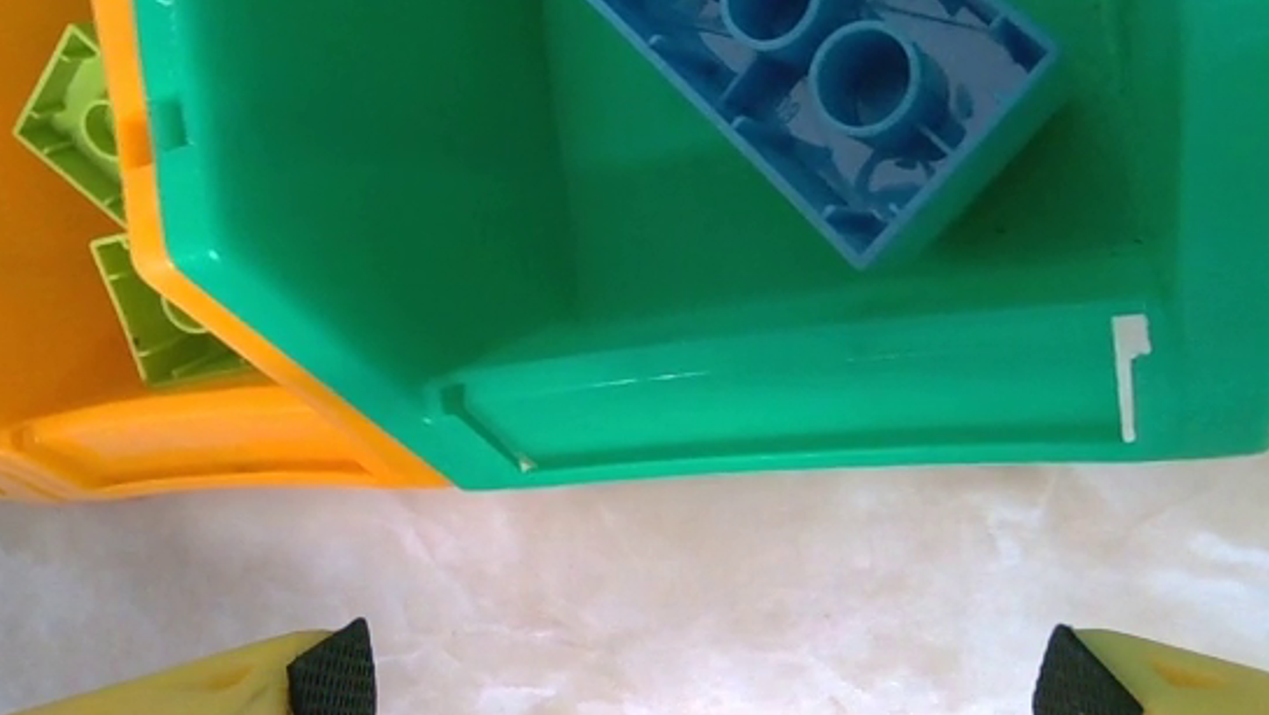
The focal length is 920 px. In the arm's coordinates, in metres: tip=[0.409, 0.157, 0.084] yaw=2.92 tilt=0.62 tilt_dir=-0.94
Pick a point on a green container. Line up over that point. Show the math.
Green container: pixel (883, 415)
Where the gripper would land: (898, 515)
Gap right in the image ≈ 0.008 m
Gap up in the image ≈ 0.023 m
Image right, in the arm's axes = (cos(yaw), sin(yaw)) = (cos(2.92), sin(2.92)) = (-0.976, 0.220)
Image up, in the arm's axes = (-sin(yaw), cos(yaw)) = (-0.220, -0.976)
Move = gap right * image right + gap up * image up = 0.008 * (-0.976, 0.220) + 0.023 * (-0.220, -0.976) = (-0.013, -0.021) m
Target = tip + move = (0.409, 0.157) + (-0.013, -0.021) = (0.396, 0.136) m
Distance to move = sqrt((-0.013)^2 + (-0.021)^2) = 0.025 m
Lined up before moving (within 0.02 m)? 0.025 >= 0.02, so no
